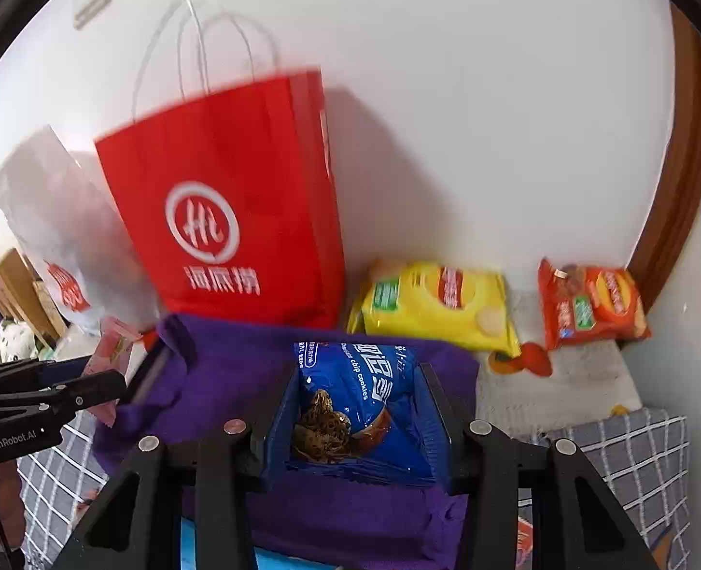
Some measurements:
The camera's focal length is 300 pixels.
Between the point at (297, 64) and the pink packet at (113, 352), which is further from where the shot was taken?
The point at (297, 64)
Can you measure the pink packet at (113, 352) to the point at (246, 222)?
Approx. 149 millimeters
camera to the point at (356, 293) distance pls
Approx. 375 millimeters
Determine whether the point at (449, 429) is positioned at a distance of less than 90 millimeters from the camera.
Yes
